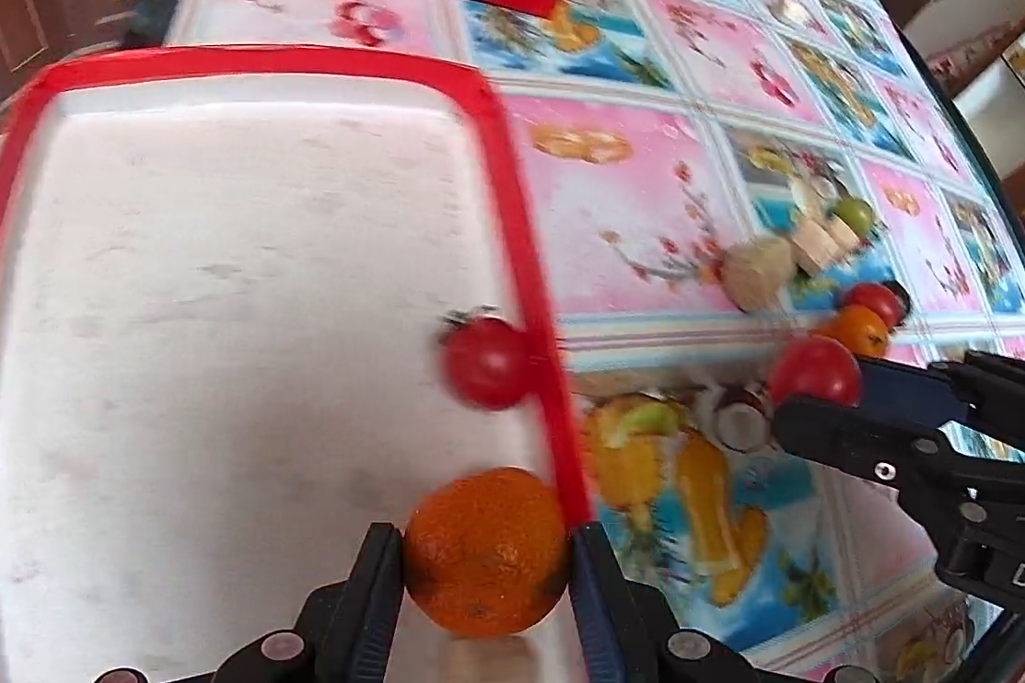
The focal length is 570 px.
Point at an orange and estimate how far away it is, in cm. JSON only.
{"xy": [483, 541], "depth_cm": 10.7}
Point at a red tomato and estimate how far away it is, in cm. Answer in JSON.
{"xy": [816, 366], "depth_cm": 14.7}
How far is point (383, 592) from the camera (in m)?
0.094
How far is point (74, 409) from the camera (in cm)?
15.3
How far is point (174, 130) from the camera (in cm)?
19.5
